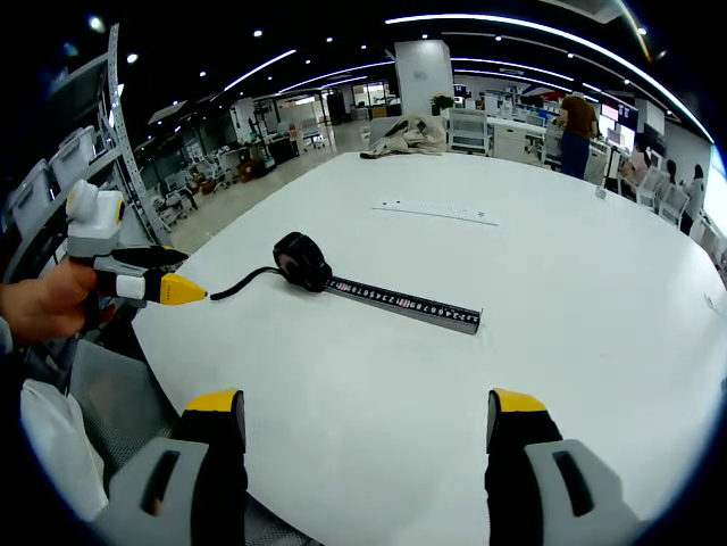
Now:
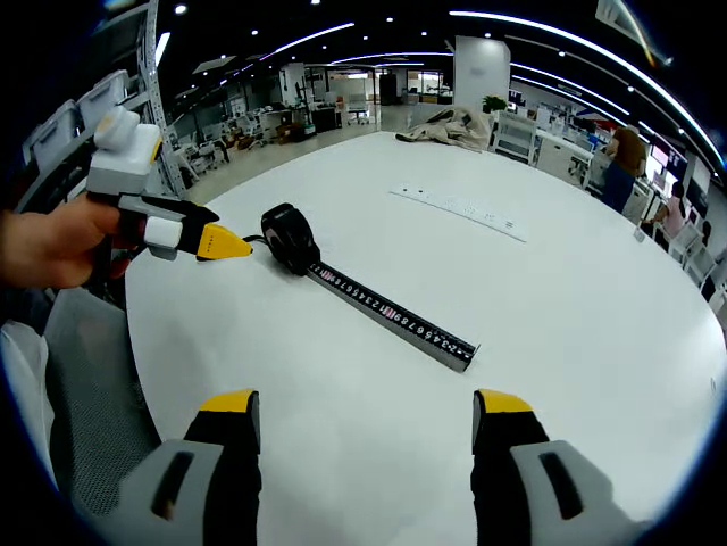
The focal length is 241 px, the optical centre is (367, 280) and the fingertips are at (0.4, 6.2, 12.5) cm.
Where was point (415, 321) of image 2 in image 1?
[427, 304]
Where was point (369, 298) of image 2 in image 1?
[385, 296]
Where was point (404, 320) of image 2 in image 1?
[419, 305]
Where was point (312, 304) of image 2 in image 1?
[337, 312]
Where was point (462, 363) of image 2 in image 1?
[472, 326]
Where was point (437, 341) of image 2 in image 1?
[449, 315]
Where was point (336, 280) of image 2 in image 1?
[352, 288]
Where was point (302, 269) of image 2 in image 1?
[319, 286]
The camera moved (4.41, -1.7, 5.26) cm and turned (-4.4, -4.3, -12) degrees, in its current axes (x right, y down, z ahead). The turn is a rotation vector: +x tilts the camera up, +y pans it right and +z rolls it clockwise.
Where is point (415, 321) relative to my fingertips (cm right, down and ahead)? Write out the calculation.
In image 1: (427, 304)
Lens distortion: small
Corrected for the turn = (427, 304) rotated by (4.4, 4.3, 12) degrees = (441, 300)
Disparity in x = 441 - 415 = 26 px
Pixels from centre = 441 - 367 = 74 px
Depth = (focal length * move right - pixels from centre * move ahead) / disparity = (241 * 4.41 - 74 * 5.26) / 26 = (1062.81 - 389.24) / 26 = 673.57 / 26 = 25.9 cm
Right of the camera = (x - centre x) * depth / focal length = (415 - 367) * 25.9 / 241 = 5.2 cm
Down from the camera = (y - centre y) * depth / focal length = (321 - 280) * 25.9 / 241 = 4.4 cm
From the fingertips = (right, down, depth) - fingertips = (5.2, 4.4, 25.9) - (0.4, 6.2, 12.5) = (4.8, -1.8, 13.4) cm
Is that point where the fingertips would close? no
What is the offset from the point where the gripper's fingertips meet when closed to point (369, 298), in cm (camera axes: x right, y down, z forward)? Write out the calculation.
In image 1: (385, 296)
Lens distortion: small
Corrected for the turn = (385, 296) rotated by (4.4, 4.3, 12) degrees = (401, 283)
Disparity in x = 401 - 369 = 32 px
Pixels from centre = 401 - 367 = 34 px
Depth = (focal length * move right - pixels from centre * move ahead) / disparity = (241 * 4.41 - 34 * 5.26) / 32 = (1062.81 - 178.84) / 32 = 883.97 / 32 = 27.6 cm
Right of the camera = (x - centre x) * depth / focal length = (369 - 367) * 27.6 / 241 = 0.2 cm
Down from the camera = (y - centre y) * depth / focal length = (298 - 280) * 27.6 / 241 = 2.1 cm
From the fingertips = (right, down, depth) - fingertips = (0.2, 2.1, 27.6) - (0.4, 6.2, 12.5) = (-0.2, -4.1, 15.1) cm
Is that point where the fingertips would close? no
